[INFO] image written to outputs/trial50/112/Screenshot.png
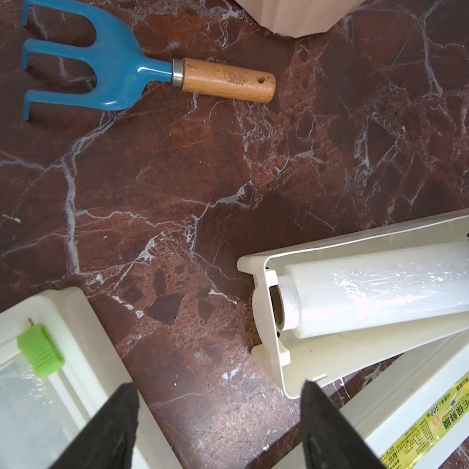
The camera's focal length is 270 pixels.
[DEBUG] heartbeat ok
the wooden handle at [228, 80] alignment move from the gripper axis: Right: 0.8 cm / up: 9.7 cm.
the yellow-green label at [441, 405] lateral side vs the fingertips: Right.
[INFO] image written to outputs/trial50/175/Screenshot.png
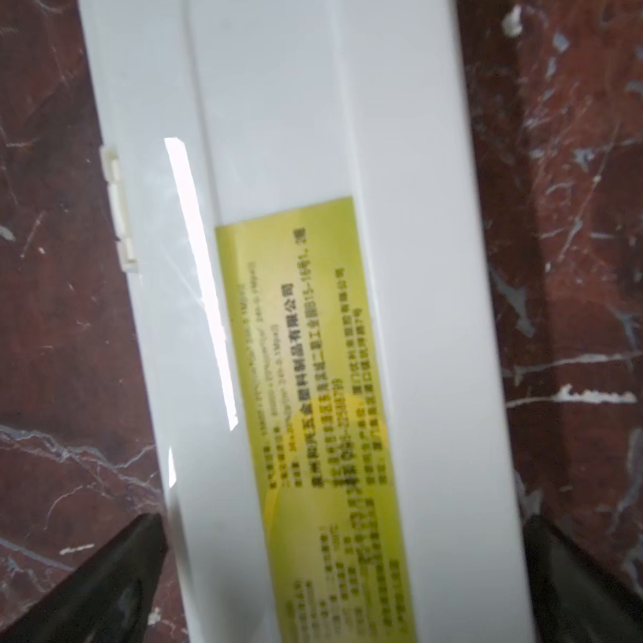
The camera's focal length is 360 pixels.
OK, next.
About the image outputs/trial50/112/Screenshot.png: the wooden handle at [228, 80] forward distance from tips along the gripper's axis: 19.0 cm.
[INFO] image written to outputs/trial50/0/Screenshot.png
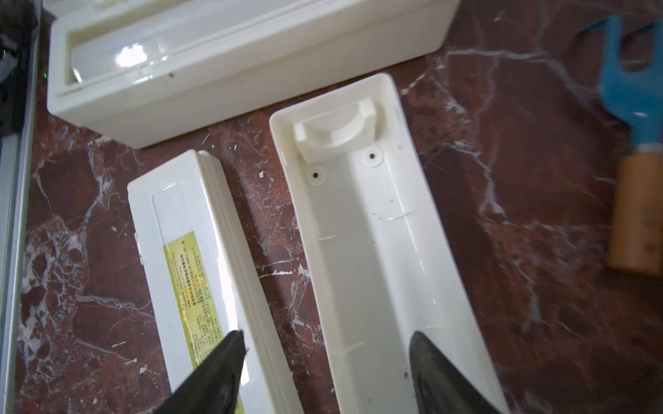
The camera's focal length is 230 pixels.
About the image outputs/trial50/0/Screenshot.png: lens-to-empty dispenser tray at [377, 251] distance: 20.3 cm.
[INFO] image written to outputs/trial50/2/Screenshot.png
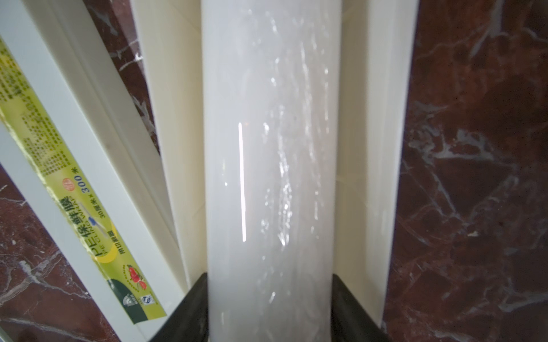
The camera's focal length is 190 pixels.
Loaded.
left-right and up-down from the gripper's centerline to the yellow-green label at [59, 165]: Left: 12.6 cm / up: 3.9 cm.
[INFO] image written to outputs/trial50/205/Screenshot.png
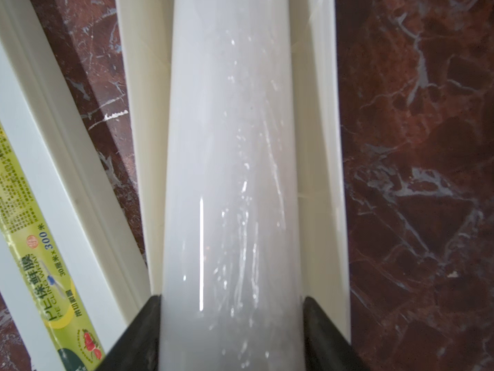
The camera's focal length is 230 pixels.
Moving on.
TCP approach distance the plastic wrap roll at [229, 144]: 1.6 cm.
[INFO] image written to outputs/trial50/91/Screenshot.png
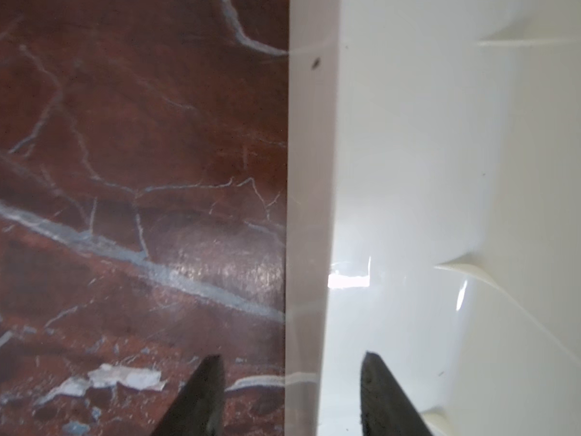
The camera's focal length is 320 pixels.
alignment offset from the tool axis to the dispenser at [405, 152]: Right: 4.5 cm / up: 4.2 cm.
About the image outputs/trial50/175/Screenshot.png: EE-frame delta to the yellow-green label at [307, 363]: Left: 0.7 cm / up: 4.8 cm / forward: 0.1 cm.
